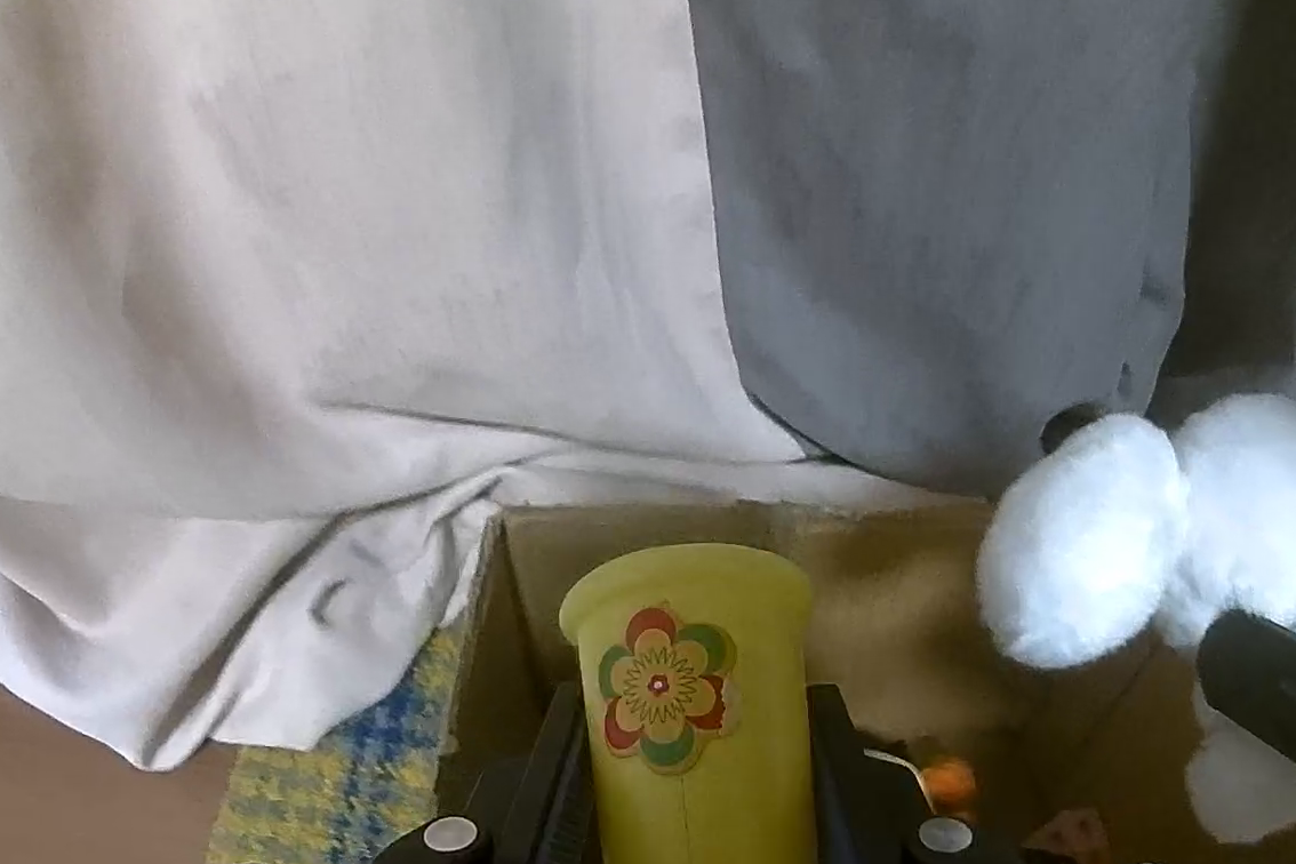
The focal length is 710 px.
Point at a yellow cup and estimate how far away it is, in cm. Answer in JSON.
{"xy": [688, 639], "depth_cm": 9.6}
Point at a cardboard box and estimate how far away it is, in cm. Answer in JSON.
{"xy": [1106, 737], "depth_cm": 24.2}
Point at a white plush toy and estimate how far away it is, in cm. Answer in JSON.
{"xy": [1272, 505], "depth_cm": 9.2}
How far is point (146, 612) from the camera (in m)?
0.26
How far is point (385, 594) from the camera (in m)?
0.34
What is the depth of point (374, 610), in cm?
32.7
